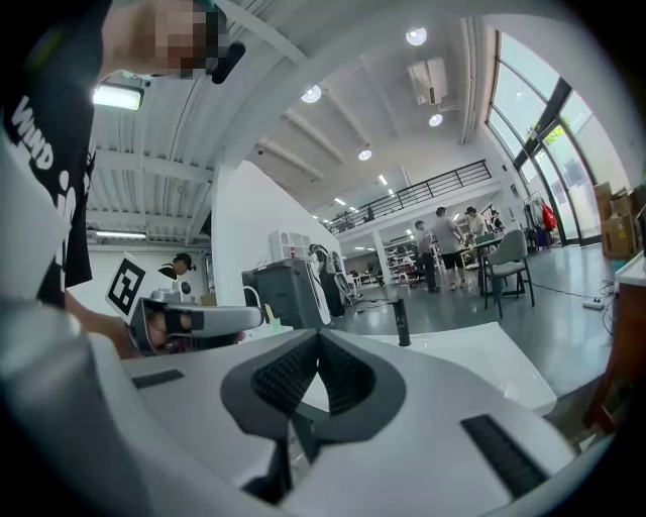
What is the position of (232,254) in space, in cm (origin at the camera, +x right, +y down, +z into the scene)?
(-91.4, 0.4, 144.2)

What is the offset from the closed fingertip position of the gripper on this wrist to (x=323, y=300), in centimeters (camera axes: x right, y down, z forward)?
(3.5, 49.9, 168.0)

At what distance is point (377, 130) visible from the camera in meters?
4.902

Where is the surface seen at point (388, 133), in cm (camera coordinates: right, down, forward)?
(277.5, -501.5, 502.6)

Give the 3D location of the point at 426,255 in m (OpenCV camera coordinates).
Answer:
(2.287, 0.030, 2.922)

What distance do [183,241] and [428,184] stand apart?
28.509 feet

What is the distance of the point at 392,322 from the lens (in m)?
2.003

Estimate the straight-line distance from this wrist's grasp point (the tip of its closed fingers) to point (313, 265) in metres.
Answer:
1.729

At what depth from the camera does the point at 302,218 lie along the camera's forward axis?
13.083 feet

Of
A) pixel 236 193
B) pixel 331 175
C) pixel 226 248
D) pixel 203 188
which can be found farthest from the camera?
pixel 331 175

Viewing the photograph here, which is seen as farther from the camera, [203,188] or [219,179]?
[203,188]

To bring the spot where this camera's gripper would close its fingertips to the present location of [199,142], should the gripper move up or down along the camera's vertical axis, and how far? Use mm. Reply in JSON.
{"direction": "up", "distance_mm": 1443}

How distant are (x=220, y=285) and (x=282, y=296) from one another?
596mm

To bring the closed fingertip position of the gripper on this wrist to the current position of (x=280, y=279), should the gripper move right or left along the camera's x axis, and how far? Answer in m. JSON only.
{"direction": "left", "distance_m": 0.402}

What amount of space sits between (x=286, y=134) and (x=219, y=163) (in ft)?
15.277

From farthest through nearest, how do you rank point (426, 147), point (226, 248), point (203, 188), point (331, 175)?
point (331, 175) → point (426, 147) → point (203, 188) → point (226, 248)

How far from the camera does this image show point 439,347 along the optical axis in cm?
37.0

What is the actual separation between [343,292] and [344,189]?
19.174 feet

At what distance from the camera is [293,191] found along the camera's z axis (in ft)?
24.843

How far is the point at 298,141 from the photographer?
17.141ft

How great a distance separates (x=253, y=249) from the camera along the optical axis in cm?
259.1

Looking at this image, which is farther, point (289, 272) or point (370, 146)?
point (370, 146)

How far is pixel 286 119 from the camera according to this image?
161.45 inches

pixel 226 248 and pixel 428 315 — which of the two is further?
pixel 428 315

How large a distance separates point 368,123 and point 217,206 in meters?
6.202

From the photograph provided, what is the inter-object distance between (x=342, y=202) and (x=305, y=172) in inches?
99.88

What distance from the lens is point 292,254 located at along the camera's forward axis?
1.901 m
